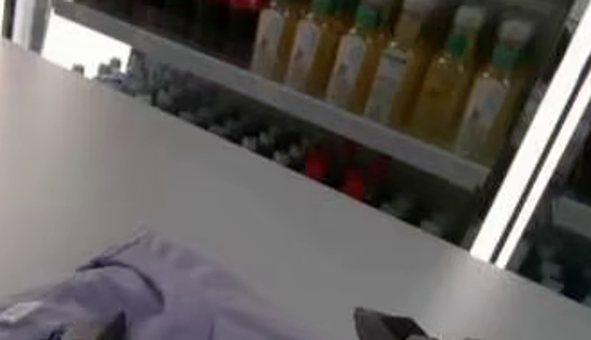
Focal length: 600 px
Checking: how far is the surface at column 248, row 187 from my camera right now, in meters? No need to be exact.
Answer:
0.41 meters, roughly.
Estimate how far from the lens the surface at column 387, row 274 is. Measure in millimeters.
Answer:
357 millimeters from the camera.
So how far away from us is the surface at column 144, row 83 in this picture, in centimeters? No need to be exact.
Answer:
The camera is 127 centimeters from the surface at column 144, row 83.
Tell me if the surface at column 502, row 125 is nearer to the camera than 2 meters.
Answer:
yes
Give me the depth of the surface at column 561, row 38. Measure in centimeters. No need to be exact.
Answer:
It's about 77 centimeters away.
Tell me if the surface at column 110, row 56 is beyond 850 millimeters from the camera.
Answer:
yes
